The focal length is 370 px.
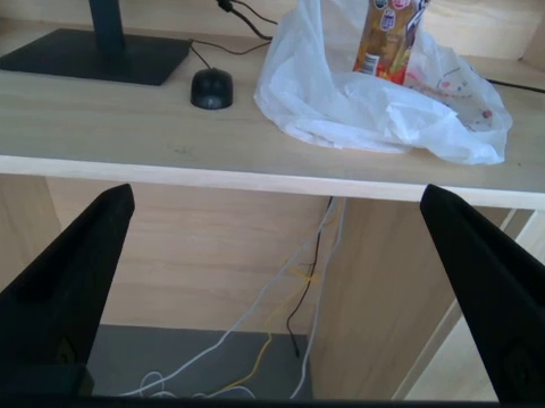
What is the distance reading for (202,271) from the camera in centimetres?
104.6

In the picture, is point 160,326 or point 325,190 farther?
point 160,326

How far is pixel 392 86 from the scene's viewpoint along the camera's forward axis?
327mm

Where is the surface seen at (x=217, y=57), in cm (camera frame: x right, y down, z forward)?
(-8.8, -23.0, 58.4)

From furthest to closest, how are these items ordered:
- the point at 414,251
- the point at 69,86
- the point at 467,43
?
the point at 467,43, the point at 414,251, the point at 69,86

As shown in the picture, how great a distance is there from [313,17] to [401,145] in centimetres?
17.7

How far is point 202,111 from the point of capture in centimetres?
42.1

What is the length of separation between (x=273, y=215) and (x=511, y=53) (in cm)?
59.6

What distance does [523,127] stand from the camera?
47.8 cm

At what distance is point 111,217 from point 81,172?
244 millimetres

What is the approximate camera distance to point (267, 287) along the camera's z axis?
1080mm

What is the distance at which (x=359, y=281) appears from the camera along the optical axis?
2.534 ft

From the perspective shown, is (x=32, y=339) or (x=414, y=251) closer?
(x=32, y=339)

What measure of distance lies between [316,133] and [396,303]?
0.370 metres

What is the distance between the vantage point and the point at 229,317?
1.182 metres

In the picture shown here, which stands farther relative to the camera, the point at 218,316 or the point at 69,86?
the point at 218,316

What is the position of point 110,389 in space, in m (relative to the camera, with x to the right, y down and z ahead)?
(-0.473, 0.543, 1.042)

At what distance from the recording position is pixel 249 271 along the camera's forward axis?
1.048m

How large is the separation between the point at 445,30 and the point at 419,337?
56.7cm

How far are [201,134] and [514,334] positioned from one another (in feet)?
1.083

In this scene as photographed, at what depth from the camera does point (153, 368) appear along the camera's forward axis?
3.604 ft

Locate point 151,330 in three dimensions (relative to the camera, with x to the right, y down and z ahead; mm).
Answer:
(-397, 416, 1184)

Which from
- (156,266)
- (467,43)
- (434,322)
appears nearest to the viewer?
(434,322)
